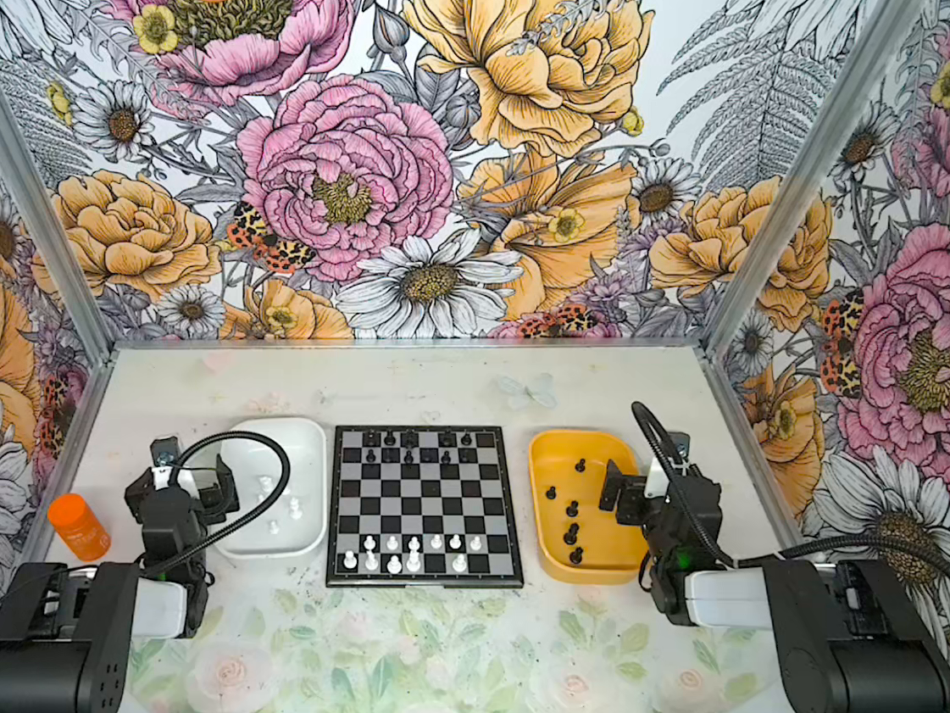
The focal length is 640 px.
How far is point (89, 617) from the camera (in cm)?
48.7
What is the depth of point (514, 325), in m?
1.273
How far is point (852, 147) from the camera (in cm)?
93.1
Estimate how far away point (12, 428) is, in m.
0.991
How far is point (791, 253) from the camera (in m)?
1.067
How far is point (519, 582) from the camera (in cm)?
91.9
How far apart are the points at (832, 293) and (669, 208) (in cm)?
27.6
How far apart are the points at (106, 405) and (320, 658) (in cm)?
61.8
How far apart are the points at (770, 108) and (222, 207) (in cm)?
85.3
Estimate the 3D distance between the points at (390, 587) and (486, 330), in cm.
58.2
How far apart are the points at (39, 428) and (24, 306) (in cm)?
20.1
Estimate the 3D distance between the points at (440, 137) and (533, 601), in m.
0.700
